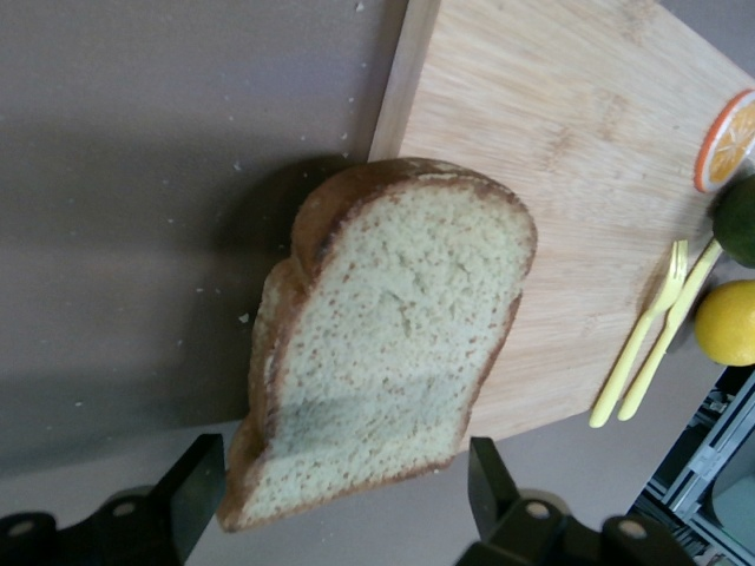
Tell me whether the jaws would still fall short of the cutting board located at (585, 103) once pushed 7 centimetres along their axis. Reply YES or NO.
NO
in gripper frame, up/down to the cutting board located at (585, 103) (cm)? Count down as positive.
-13.1
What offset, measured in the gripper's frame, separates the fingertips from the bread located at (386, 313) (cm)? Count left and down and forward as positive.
(-1.3, -5.1, -0.3)
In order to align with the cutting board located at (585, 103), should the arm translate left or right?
right
